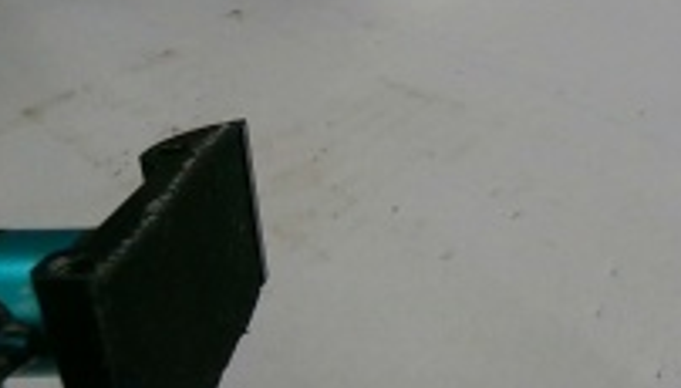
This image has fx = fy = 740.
Query: I need the actual distance from the spot at [409, 25] to the spot at [399, 247], not the on-screen one.
Result: about 17.1 centimetres
Query: The spot at [406, 123]: more than 70 centimetres from the lens or not? (yes/no)
Result: no
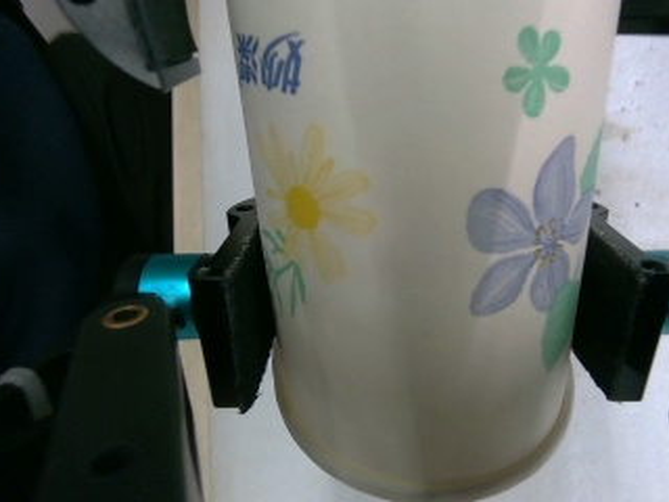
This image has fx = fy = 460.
Query: I need the actual distance from the spot at [139, 224] to the spot at [132, 95], not the on-screen one.
Result: about 8.9 centimetres
Query: The spot at [139, 224]: more than 60 centimetres from the lens or not? (yes/no)
Result: no
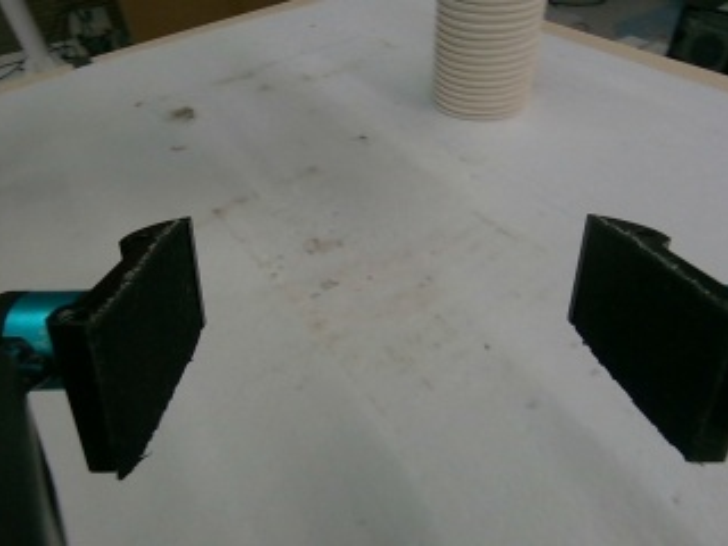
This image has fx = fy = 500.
Query: I need the actual distance from the spot at [376, 203] to the spot at [358, 374], not the on-screen one.
Result: about 12.1 centimetres
Query: The spot at [649, 433]: more than 10 centimetres from the lens or not? (yes/no)
Result: yes
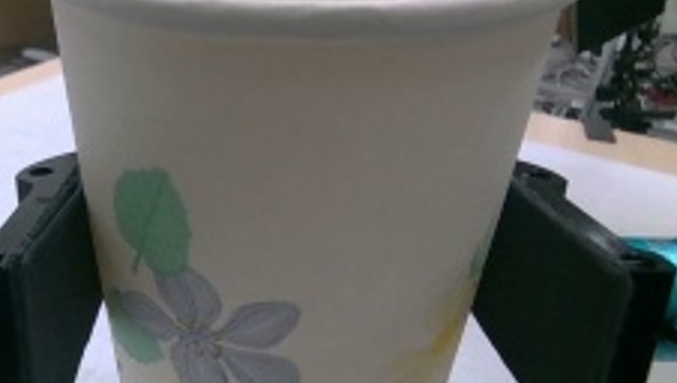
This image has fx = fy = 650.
Query: I need the actual distance from the spot at [426, 94] to the spot at [103, 7], not the on-screen one.
Result: about 3.1 centimetres
Query: The spot at [426, 94]: more than 10 centimetres from the lens or not? (yes/no)
Result: no
